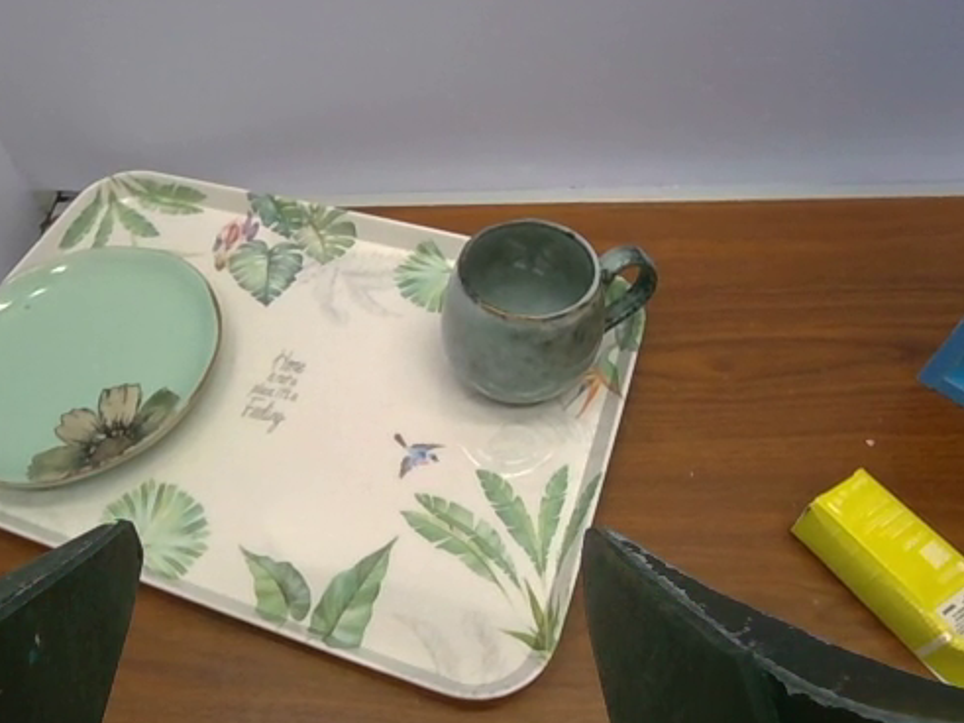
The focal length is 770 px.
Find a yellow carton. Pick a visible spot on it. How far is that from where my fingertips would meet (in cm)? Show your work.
Where the fingertips would meet: pixel (356, 547), depth ≈ 14.8 cm
Yellow carton: pixel (939, 602), depth ≈ 36.9 cm
Ahead = object depth - fingertip depth = 36.9 - 14.8 = 22.1 cm
Right of the fingertips ≈ 27.2 cm
Down from the fingertips ≈ 6.4 cm
Total distance = sqrt(ahead^2 + right^2 + down^2) = sqrt(22.1^2 + 27.2^2 + 6.4^2) = 35.6 cm
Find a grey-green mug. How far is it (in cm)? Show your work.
Position in the image: (507, 278)
Opposite edges: (519, 403), (567, 229)
Apparent size = sqrt((567 - 519)^2 + (403 - 229)^2) = 180 px
Physical size ≈ 10.5 cm
Distance from the camera = focal length * physical size / apparent size = 770 * 10.5 / 180 = 44.9 cm
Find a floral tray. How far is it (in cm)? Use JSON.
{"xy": [383, 517], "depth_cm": 44.4}
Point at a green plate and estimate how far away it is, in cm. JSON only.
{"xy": [69, 370], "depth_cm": 50.9}
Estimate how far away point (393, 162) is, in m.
0.611
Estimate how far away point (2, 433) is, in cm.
48.2
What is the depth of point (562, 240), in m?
0.446
